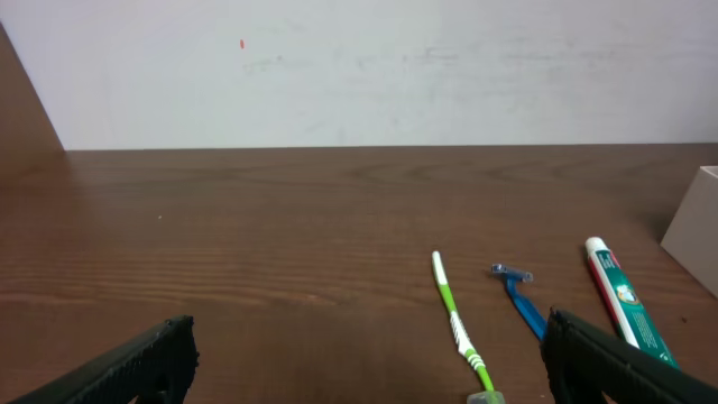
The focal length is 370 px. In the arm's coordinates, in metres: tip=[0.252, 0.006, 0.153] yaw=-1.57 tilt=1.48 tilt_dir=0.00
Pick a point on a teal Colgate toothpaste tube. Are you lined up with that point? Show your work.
Teal Colgate toothpaste tube: pixel (640, 332)
Going straight down, the gripper lands: below the image
Error right in the image: about 0.209 m
Error up in the image: about 0.117 m
Image right, in the arm's axes = (cos(yaw), sin(yaw)) = (cos(-1.57), sin(-1.57)) = (0.001, -1.000)
Image up, in the arm's axes = (-sin(yaw), cos(yaw)) = (1.000, 0.001)
Move = error right * image right + error up * image up = 0.209 * (0.001, -1.000) + 0.117 * (1.000, 0.001) = (0.117, -0.209) m
Goal = tip + move = (0.252, 0.006) + (0.117, -0.209) = (0.369, -0.203) m
Length of the move = sqrt(0.117^2 + (-0.209)^2) = 0.240 m
Lined up (within 0.02 m)? 0.240 >= 0.02, so no
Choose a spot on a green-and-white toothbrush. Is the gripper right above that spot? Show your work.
Green-and-white toothbrush: pixel (469, 352)
Going straight down, the gripper lands: below the image
Error right in the image: about 0.080 m
Error up in the image: about 0.107 m
Image right, in the arm's axes = (cos(yaw), sin(yaw)) = (cos(-1.57), sin(-1.57)) = (0.001, -1.000)
Image up, in the arm's axes = (-sin(yaw), cos(yaw)) = (1.000, 0.001)
Move = error right * image right + error up * image up = 0.080 * (0.001, -1.000) + 0.107 * (1.000, 0.001) = (0.107, -0.080) m
Goal = tip + move = (0.252, 0.006) + (0.107, -0.080) = (0.359, -0.074) m
Length of the move = sqrt(0.107^2 + (-0.080)^2) = 0.134 m
Lined up (within 0.02 m)? 0.134 >= 0.02, so no
